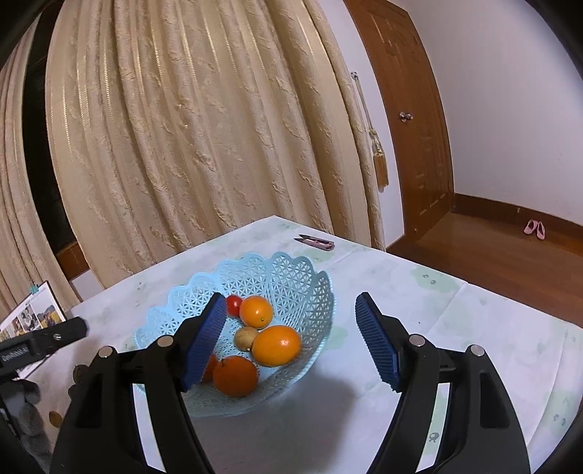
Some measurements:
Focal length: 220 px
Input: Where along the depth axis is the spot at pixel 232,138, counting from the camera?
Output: 72.8 centimeters
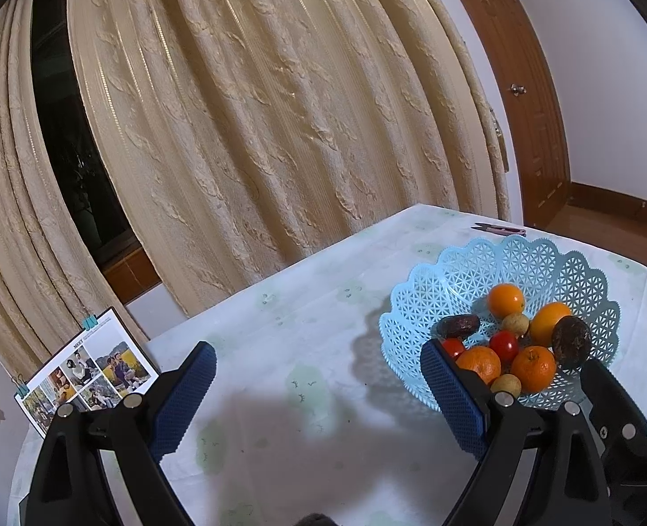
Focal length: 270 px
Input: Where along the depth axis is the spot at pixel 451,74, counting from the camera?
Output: 66.7 centimeters
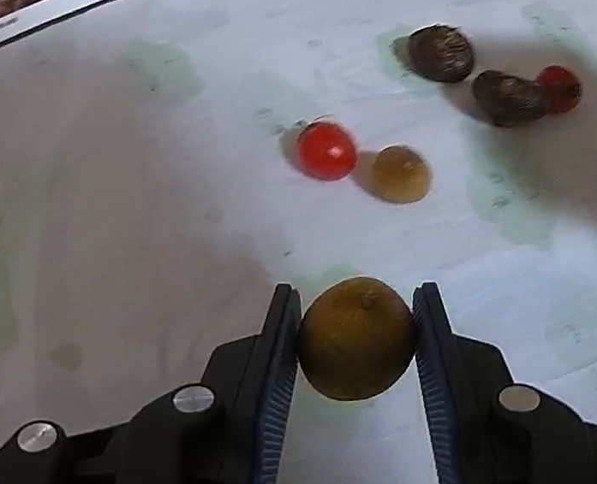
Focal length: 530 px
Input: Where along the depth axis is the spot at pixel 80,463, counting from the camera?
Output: 7.2 centimeters
